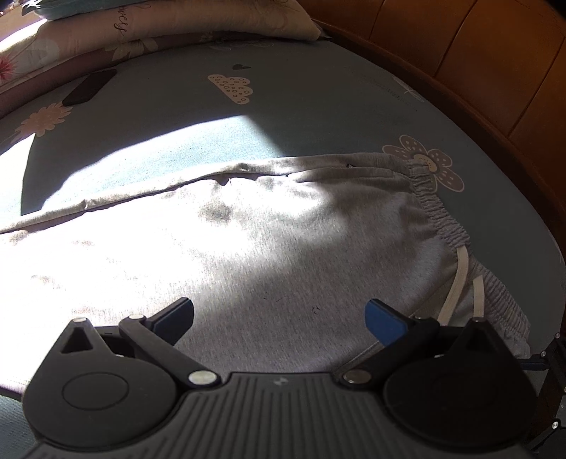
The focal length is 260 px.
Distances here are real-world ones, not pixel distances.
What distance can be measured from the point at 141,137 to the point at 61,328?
0.874ft

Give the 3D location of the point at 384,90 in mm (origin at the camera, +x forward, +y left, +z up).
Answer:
(542, -256, 366)

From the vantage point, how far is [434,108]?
1.844ft

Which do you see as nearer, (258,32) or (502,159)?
(502,159)

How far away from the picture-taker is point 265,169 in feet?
0.972

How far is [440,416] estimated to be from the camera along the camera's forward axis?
0.132ft

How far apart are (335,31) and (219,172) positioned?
81.7 centimetres

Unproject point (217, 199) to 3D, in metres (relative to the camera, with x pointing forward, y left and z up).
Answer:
(0.264, 0.064, 0.040)

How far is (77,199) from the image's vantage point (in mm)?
236

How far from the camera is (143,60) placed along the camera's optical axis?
481 mm

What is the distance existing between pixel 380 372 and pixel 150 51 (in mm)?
781

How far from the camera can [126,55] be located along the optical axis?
468 mm

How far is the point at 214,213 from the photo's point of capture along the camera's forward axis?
0.259m

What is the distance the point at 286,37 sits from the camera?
63.9 cm

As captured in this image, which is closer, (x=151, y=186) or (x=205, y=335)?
(x=205, y=335)

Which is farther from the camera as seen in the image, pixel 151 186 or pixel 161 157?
pixel 161 157

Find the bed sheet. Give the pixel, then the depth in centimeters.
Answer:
[318,88], 47.1 centimeters

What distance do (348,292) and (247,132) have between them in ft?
0.826
